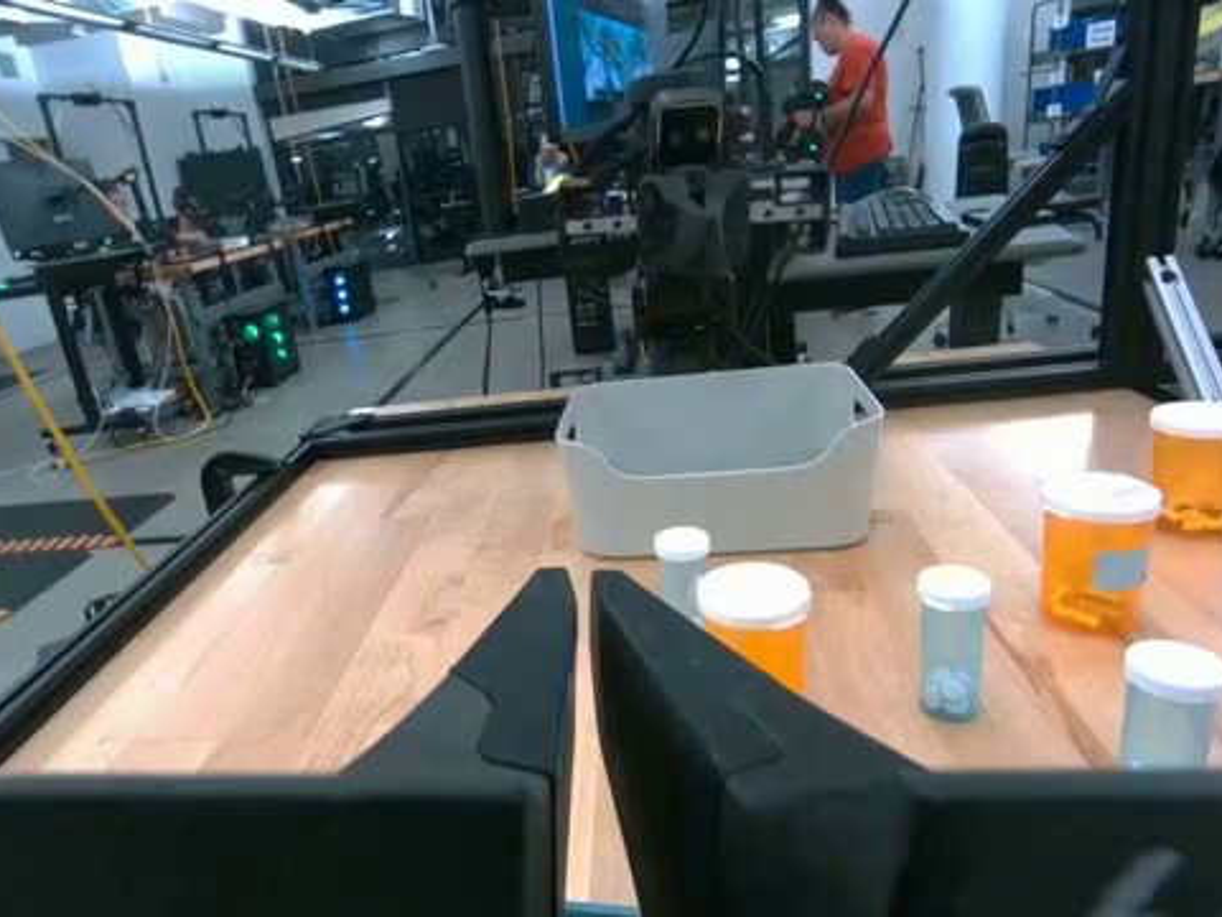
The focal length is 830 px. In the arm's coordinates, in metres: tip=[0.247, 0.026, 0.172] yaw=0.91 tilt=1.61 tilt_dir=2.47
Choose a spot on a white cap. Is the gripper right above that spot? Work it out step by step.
White cap: at (1172, 666)
Spot straight below the gripper: below the image
Offset right in the image ≈ 0.189 m
Offset up in the image ≈ 0.133 m
Image right, in the arm's axes = (cos(yaw), sin(yaw)) = (cos(0.91), sin(0.91)) = (0.614, 0.790)
Image up, in the arm's axes = (-sin(yaw), cos(yaw)) = (-0.790, 0.614)
Move = offset right * image right + offset up * image up = 0.189 * (0.614, 0.790) + 0.133 * (-0.790, 0.614) = (0.011, 0.231) m
Target = tip + move = (0.247, 0.026) + (0.011, 0.231) = (0.258, 0.257) m
Length of the move = sqrt(0.011^2 + 0.231^2) = 0.231 m
Lined up (within 0.02 m)? 0.231 >= 0.02, so no
